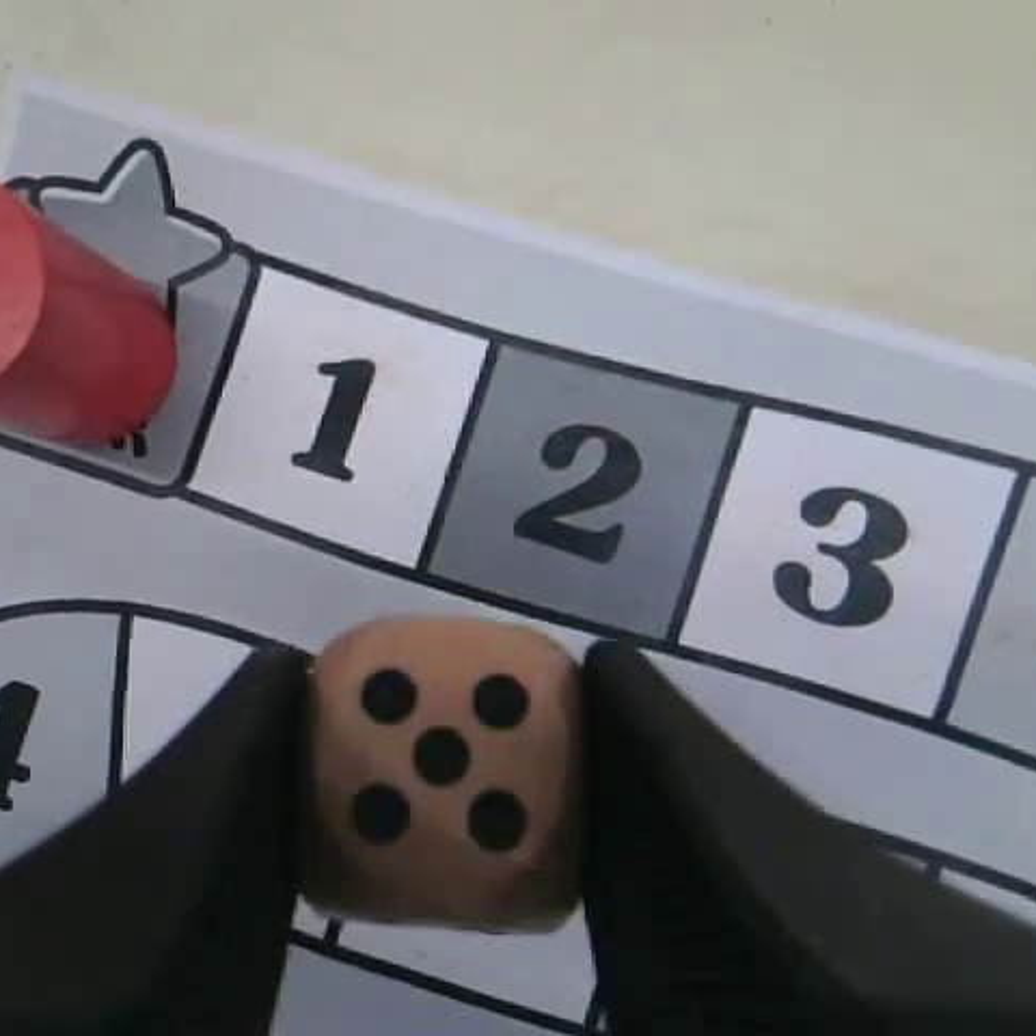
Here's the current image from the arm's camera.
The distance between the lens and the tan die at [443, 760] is 10.8 cm.
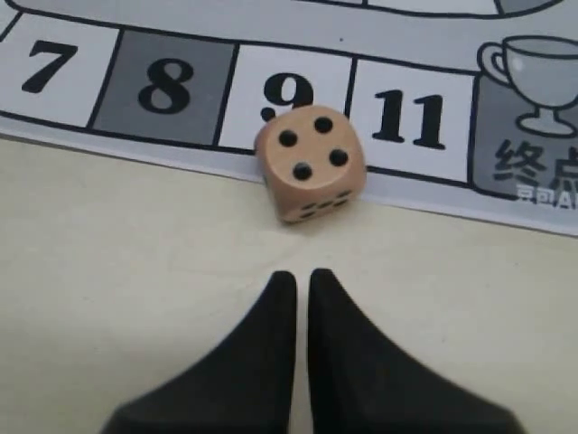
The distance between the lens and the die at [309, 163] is 13.0 cm.
